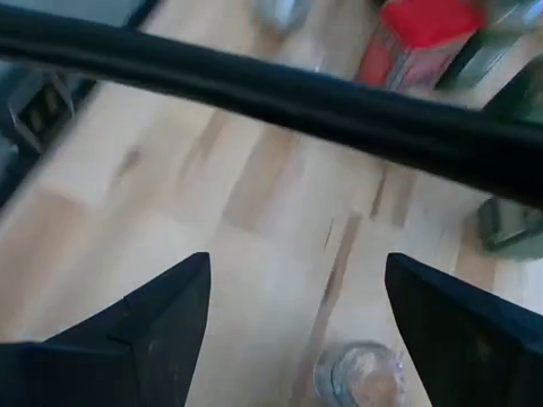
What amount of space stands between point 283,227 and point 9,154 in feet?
0.711

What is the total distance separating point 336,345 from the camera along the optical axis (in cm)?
24.4

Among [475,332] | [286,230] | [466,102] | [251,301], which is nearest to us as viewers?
[475,332]

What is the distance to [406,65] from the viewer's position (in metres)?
0.270

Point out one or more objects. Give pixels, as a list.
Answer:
- small glass jar (359,382)

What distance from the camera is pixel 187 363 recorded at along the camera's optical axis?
0.084m

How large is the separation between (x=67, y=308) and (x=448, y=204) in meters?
0.291

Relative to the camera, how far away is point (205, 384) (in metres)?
0.227

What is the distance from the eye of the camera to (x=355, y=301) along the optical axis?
0.257m

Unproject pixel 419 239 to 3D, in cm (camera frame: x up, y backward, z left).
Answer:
(-2.7, -28.0, -11.3)

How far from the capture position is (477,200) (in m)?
0.298

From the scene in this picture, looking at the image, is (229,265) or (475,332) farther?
(229,265)

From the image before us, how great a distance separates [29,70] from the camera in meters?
0.245

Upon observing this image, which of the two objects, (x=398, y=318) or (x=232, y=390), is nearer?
(x=398, y=318)

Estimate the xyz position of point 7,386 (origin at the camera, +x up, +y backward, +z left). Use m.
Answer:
(-0.018, -0.035, 0.026)

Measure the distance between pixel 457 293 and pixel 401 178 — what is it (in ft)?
0.775

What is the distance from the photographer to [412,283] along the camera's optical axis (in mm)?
89

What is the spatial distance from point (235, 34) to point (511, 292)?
320 millimetres
